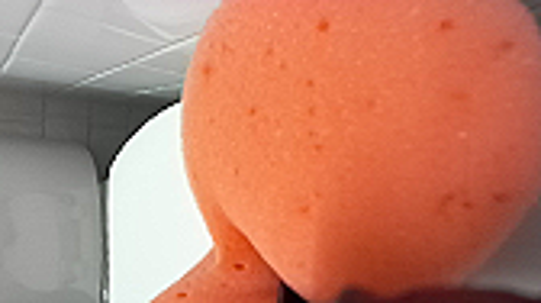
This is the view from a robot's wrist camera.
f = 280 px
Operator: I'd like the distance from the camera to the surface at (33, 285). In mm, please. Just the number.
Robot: 400
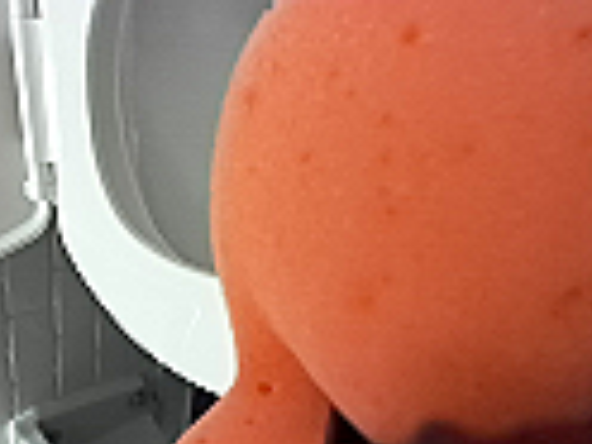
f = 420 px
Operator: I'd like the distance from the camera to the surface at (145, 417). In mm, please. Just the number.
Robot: 1064
